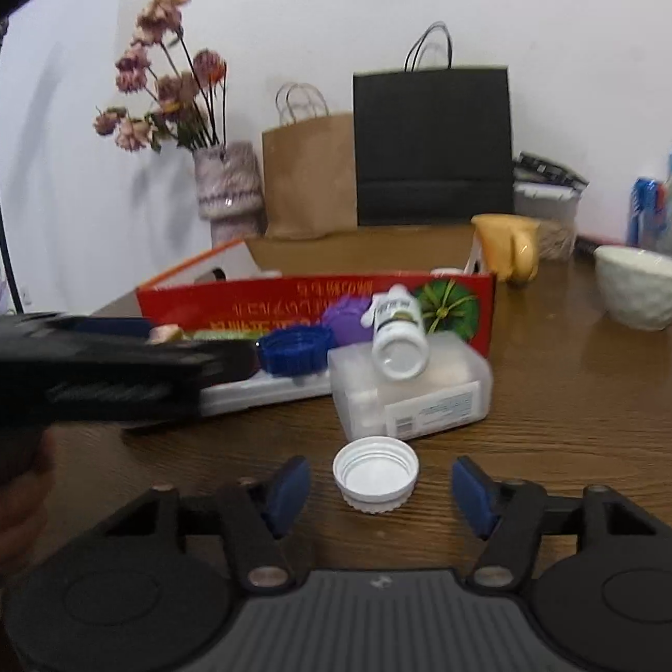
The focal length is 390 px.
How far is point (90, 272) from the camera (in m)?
0.955
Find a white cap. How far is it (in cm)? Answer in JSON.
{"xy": [375, 473], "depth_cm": 17.8}
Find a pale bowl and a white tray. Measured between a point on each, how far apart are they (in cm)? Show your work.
Pale bowl: at (640, 292), depth ≈ 30.7 cm
White tray: at (258, 396), depth ≈ 24.6 cm
Gap in the image plane ≈ 34.5 cm
Depth gap = 30.7 − 24.6 = 6.1 cm
Distance = √(gap in the image plane² + depth gap²) = √(34.5² + 6.1²) = 35.0 cm
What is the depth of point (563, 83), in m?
0.487
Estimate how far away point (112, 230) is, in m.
0.857
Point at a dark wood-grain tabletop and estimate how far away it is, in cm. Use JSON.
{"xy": [589, 414], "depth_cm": 22.9}
